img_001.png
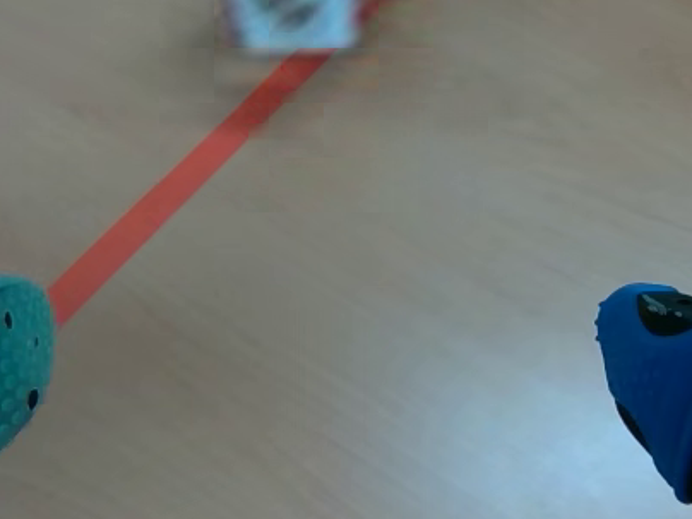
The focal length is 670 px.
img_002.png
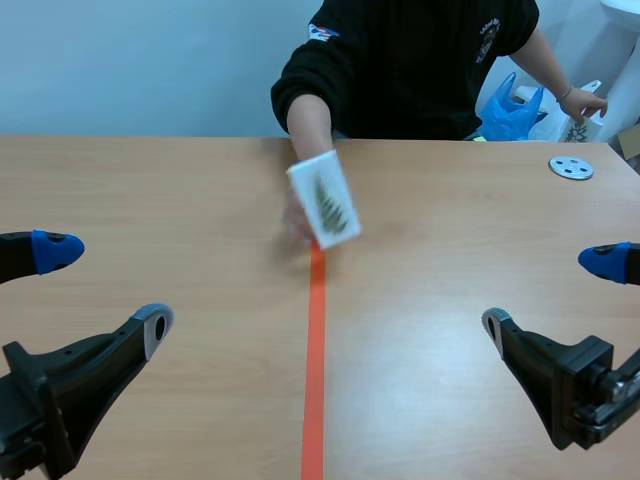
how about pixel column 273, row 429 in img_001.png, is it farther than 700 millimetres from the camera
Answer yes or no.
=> No
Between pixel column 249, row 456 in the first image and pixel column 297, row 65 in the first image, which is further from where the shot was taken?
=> Pixel column 297, row 65 in the first image
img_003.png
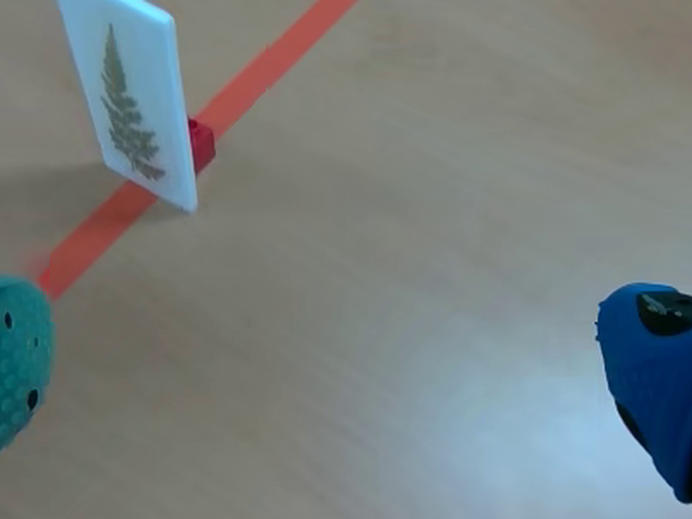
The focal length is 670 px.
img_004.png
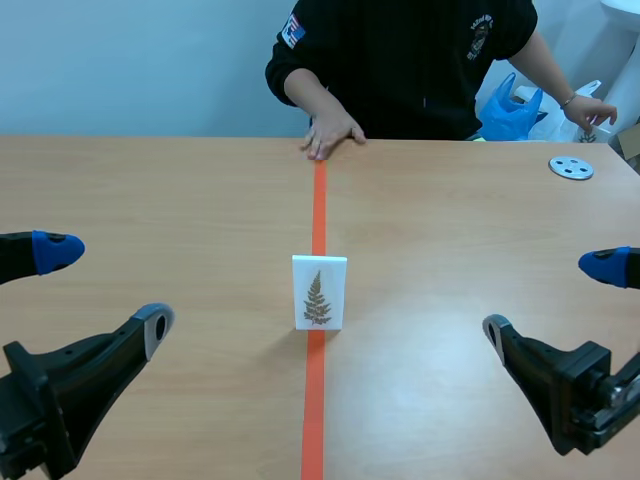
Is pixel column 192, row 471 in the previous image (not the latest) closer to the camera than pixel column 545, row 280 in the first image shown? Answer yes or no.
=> Yes
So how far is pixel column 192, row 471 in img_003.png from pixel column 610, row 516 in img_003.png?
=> Roughly 178 millimetres
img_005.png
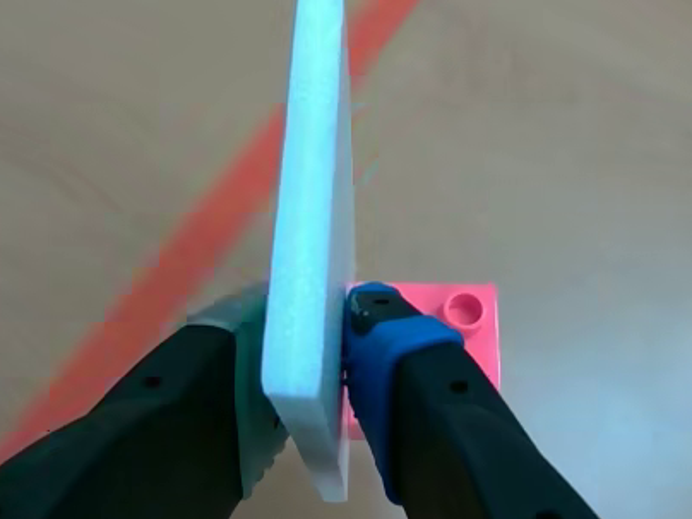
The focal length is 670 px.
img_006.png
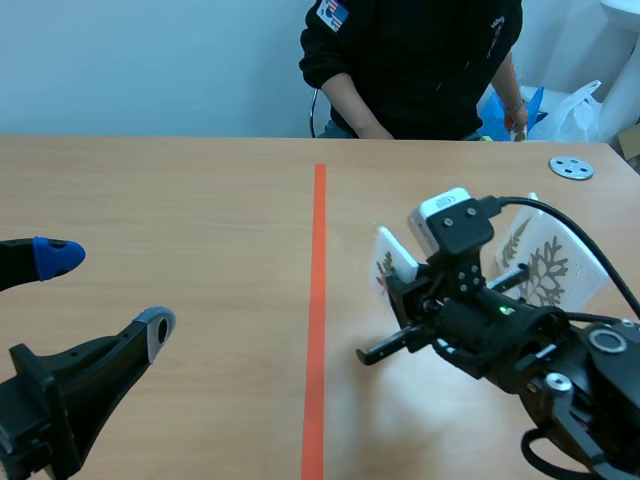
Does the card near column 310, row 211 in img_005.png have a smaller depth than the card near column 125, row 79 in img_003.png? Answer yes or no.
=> Yes
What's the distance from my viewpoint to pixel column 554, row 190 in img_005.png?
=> Roughly 264 millimetres
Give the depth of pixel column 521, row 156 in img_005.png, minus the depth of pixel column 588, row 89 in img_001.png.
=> -147 millimetres
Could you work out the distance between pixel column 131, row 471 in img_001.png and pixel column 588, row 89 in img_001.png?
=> Roughly 341 millimetres
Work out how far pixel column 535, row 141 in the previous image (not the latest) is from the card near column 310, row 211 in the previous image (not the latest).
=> Roughly 223 millimetres
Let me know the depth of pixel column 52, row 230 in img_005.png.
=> Roughly 248 millimetres
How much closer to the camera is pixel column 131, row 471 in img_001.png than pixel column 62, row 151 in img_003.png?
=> 78 millimetres
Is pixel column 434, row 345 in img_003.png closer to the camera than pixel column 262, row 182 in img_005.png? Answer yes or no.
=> No
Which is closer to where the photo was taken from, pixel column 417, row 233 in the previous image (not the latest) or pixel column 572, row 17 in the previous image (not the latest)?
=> Pixel column 417, row 233 in the previous image (not the latest)
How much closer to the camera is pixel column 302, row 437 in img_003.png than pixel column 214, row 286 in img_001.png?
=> 45 millimetres
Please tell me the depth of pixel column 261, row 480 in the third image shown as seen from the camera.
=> Roughly 278 millimetres
